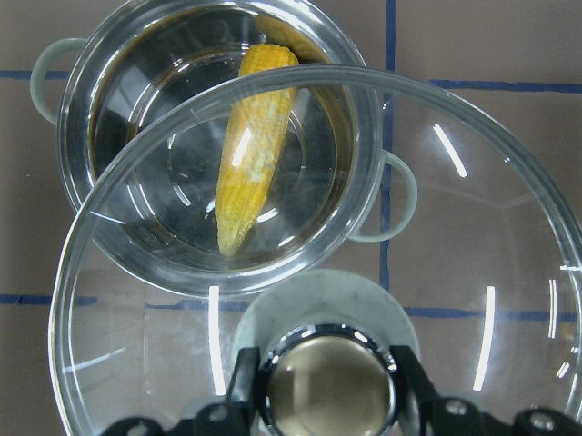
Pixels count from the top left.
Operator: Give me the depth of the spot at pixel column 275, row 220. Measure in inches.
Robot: It's 15.6 inches away.
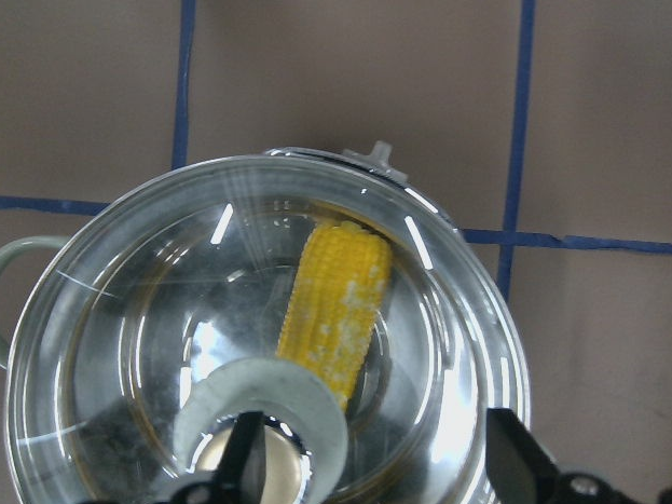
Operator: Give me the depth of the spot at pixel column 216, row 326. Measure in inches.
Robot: It's 13.0 inches away.
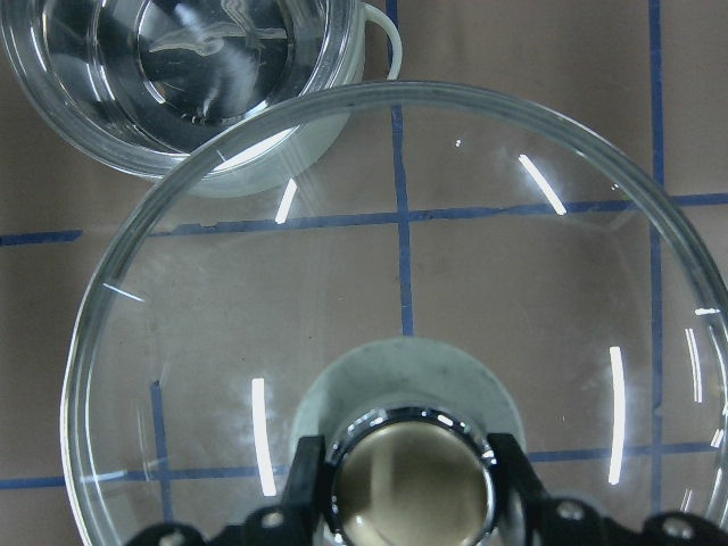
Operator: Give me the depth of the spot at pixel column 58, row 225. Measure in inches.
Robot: It's 19.5 inches away.
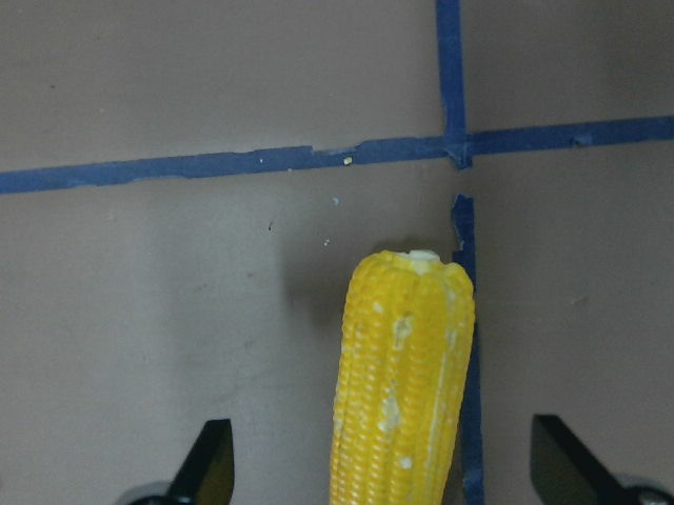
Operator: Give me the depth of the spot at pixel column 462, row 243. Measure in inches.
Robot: It's 8.0 inches away.
